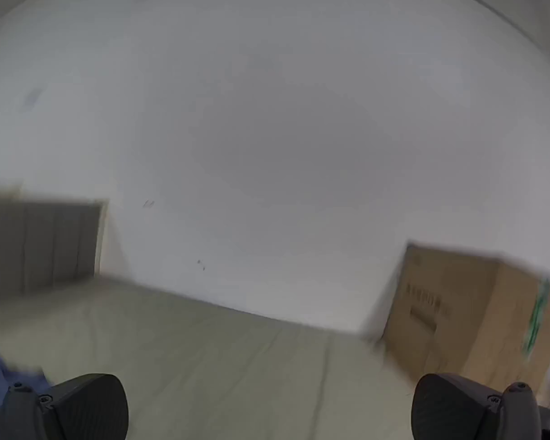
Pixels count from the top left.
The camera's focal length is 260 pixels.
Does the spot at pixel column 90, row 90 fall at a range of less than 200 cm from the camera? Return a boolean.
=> true
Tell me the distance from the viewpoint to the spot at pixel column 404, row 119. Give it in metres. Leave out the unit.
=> 1.108
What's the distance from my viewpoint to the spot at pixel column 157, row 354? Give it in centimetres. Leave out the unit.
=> 57.9
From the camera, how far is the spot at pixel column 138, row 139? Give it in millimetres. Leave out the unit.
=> 1150
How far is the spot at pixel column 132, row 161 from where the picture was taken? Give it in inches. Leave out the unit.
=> 45.2
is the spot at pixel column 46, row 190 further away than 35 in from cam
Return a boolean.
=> true
